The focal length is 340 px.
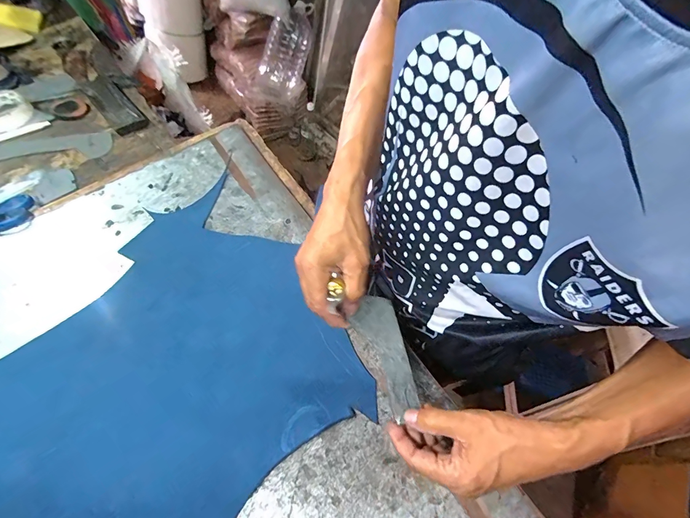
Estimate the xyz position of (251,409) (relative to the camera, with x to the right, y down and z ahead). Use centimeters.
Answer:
(-10.2, 16.4, 37.3)

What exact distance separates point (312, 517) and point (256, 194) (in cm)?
39.9

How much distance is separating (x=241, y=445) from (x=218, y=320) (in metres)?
0.14

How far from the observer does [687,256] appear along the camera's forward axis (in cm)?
17.0

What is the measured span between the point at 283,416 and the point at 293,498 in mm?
76

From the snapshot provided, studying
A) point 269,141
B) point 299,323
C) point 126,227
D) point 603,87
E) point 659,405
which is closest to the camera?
point 603,87

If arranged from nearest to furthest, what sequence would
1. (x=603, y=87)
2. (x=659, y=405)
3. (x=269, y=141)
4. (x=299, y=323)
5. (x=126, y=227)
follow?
1. (x=603, y=87)
2. (x=659, y=405)
3. (x=299, y=323)
4. (x=126, y=227)
5. (x=269, y=141)

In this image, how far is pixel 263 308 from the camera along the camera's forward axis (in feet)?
1.40

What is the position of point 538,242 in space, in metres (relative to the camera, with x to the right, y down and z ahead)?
(0.132, -0.011, 0.234)

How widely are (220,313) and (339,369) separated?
0.16 meters

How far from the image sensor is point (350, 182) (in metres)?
0.34

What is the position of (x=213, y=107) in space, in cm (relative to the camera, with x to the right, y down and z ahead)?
(-71.4, -82.1, 185.4)

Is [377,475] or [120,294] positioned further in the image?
[120,294]

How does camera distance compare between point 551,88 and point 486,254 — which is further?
point 486,254

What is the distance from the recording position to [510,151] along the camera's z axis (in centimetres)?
21.4

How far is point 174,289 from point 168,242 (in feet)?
0.24

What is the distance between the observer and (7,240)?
460 mm

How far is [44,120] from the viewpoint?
59.0cm

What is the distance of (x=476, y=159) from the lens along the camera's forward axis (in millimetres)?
230

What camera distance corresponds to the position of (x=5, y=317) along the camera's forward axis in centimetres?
41.1

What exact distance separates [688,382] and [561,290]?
0.461ft

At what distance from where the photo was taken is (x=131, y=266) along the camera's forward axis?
446 mm

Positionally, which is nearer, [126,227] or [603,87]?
[603,87]
